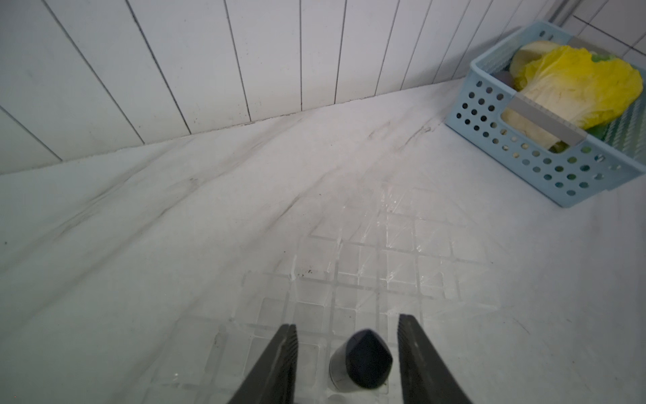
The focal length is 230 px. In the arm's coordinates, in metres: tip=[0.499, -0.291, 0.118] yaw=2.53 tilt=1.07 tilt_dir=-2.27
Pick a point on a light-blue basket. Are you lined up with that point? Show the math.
Light-blue basket: pixel (595, 166)
Where the gripper would land, going straight down: (315, 347)
Offset right in the picture ≈ 0.279 m
Offset up in the picture ≈ 0.148 m
Picture right, in the arm's axes = (cos(yaw), sin(yaw)) = (cos(2.53), sin(2.53)) = (-0.819, 0.574)
Picture up, in the arm's axes = (-sin(yaw), cos(yaw)) = (-0.574, -0.819)
Move = offset right × picture right + offset up × picture up = 0.279 × (-0.819, 0.574) + 0.148 × (-0.574, -0.819) = (-0.313, 0.039) m
New position = tip + move = (0.499, -0.291) + (-0.313, 0.039) = (0.186, -0.252) m
Distance to move = √((-0.313)² + 0.039²) = 0.315 m
Lined up (within 0.02 m)? 0.315 ≥ 0.02, so no
